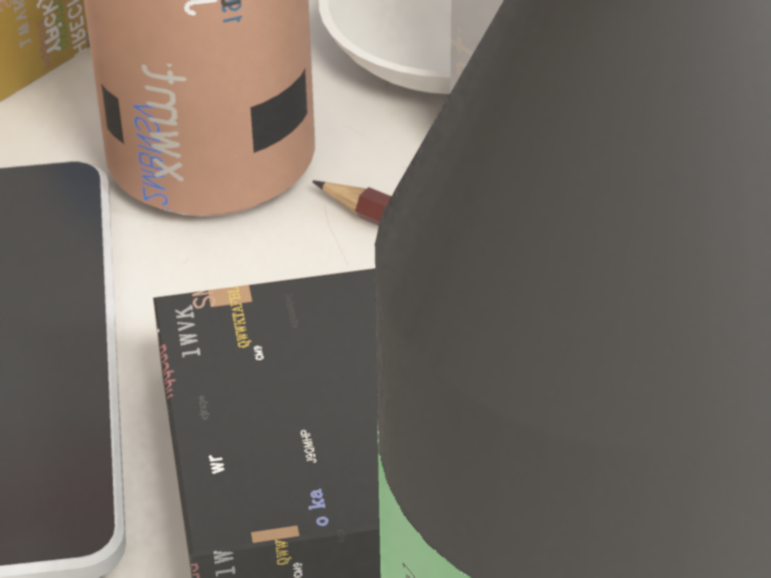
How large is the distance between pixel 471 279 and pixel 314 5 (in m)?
0.415

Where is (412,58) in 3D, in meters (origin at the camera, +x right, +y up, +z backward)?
(0.009, 0.073, -0.628)

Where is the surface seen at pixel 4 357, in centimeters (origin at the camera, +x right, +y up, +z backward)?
(-10.1, -1.8, -52.2)

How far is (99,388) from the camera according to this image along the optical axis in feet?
1.683

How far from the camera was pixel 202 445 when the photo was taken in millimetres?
469

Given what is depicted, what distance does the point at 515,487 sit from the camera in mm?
264

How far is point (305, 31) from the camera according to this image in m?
0.555

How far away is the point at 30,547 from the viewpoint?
0.473 m

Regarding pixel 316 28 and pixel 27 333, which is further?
pixel 316 28

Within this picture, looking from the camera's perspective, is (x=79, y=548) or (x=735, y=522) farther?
(x=79, y=548)

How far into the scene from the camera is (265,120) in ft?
1.817

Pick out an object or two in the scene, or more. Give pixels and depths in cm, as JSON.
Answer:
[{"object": "box", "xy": [275, 425], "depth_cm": 47.4}]

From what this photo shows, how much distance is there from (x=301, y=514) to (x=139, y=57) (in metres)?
0.149

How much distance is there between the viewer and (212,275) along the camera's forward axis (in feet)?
1.829

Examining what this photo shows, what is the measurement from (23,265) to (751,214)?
1.114ft

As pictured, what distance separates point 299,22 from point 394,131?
6.8 cm

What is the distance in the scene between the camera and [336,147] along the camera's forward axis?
60.1 centimetres
